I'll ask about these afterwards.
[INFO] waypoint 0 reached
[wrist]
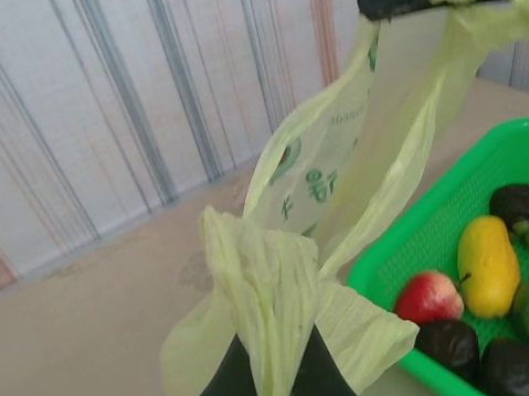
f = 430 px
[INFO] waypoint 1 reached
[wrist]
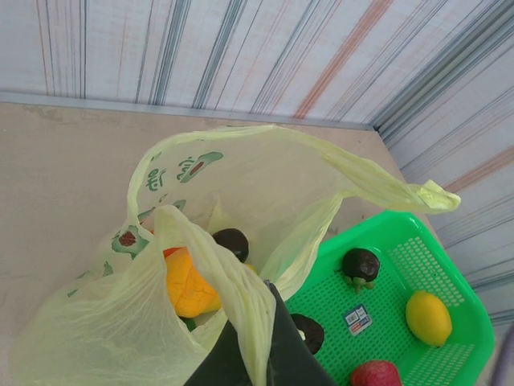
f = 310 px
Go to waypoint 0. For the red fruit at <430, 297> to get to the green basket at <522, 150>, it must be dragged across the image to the right.
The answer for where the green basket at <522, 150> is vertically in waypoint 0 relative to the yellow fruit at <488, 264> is up.
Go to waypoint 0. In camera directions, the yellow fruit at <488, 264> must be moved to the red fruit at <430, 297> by 6.4 cm to the left, 2.6 cm down and 1.9 cm back.
